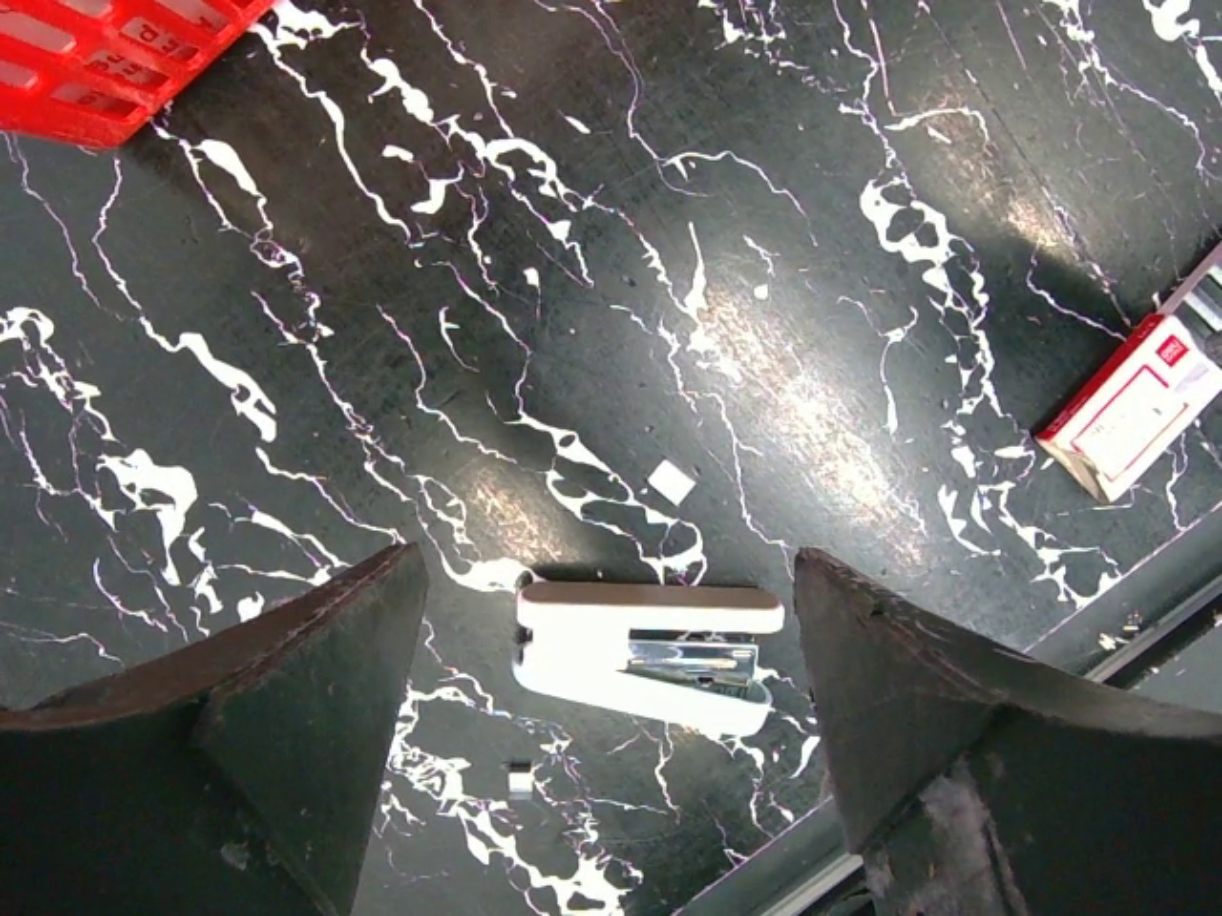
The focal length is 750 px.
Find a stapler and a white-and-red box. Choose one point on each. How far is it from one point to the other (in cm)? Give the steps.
Stapler: at (669, 653), depth ≈ 29.3 cm
White-and-red box: at (1156, 382), depth ≈ 29.5 cm
Gap in the image plane ≈ 22.3 cm
Depth gap = 29.5 − 29.3 = 0.2 cm
Distance = √(gap in the image plane² + depth gap²) = √(22.3² + 0.2²) = 22.3 cm
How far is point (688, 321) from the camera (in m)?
0.297
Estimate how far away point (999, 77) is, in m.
0.286
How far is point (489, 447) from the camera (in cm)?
30.2
